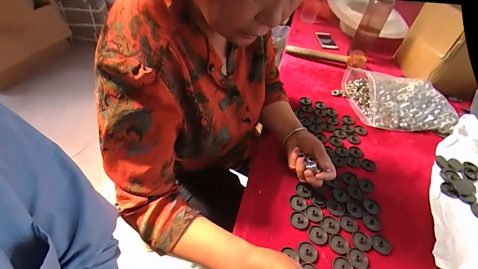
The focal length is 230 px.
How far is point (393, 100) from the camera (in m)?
0.65
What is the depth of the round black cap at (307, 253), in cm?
38.8
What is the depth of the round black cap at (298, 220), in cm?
42.6
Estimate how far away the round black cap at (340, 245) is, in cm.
40.2
